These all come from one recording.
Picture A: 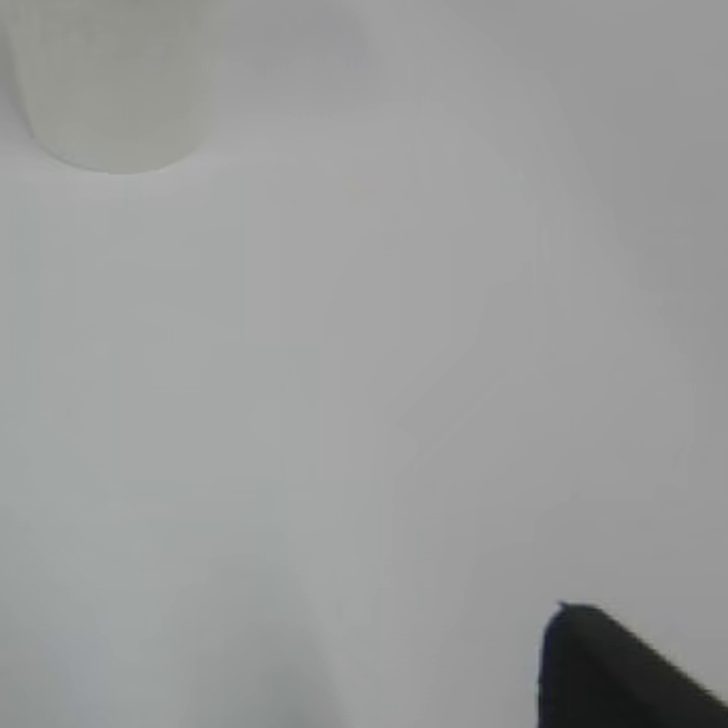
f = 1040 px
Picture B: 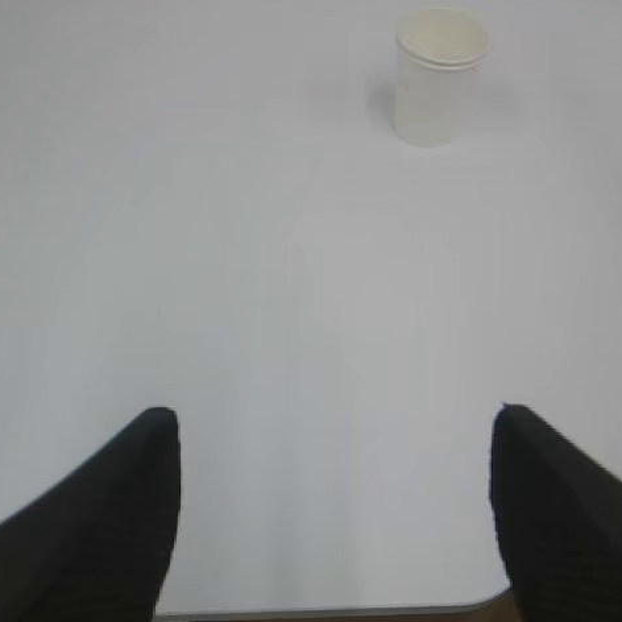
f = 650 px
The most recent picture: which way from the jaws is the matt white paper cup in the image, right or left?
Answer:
Right.
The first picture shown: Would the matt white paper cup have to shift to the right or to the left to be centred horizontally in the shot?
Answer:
Right.
